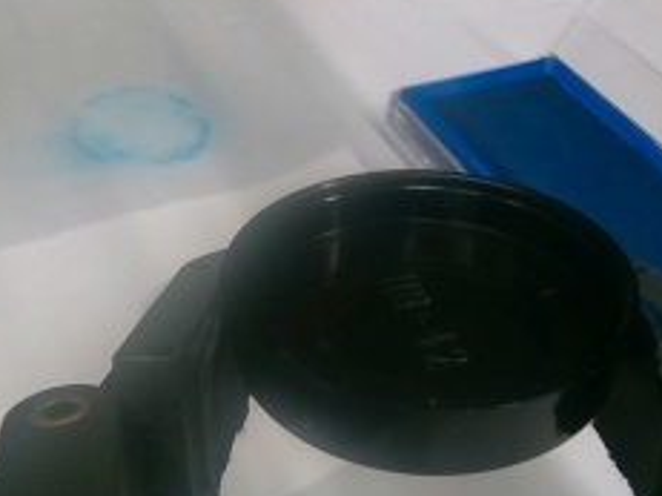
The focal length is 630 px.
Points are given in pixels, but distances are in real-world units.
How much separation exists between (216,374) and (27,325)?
119mm

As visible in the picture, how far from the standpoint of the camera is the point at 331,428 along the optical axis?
7.5cm

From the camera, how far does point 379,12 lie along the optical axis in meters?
0.313

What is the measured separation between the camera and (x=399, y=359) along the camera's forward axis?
0.090 meters

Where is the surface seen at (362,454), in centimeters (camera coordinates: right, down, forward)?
(0.4, 2.5, 7.5)

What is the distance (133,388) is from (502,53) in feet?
0.927

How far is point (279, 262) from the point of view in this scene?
0.104m

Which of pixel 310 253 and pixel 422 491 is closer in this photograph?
pixel 310 253

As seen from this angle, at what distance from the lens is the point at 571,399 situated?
0.073 m

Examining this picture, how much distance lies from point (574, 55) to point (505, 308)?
253 millimetres

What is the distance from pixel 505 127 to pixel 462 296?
154 mm

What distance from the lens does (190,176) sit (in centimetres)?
22.2

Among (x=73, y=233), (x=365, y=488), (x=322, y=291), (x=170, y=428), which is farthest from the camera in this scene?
(x=73, y=233)

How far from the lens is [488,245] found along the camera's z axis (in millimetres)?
115

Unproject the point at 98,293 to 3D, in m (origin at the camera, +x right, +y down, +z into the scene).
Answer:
(-0.067, 0.014, 0.185)

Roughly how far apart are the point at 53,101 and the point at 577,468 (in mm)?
218

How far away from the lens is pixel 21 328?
6.87 inches

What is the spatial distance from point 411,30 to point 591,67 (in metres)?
0.091

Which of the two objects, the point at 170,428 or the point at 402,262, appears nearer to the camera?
the point at 170,428

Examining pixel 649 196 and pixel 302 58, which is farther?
pixel 302 58

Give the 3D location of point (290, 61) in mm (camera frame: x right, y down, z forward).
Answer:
(-17, -81, 276)

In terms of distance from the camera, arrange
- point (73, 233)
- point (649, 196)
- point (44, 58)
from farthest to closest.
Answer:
point (44, 58)
point (649, 196)
point (73, 233)

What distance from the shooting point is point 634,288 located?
3.39 inches
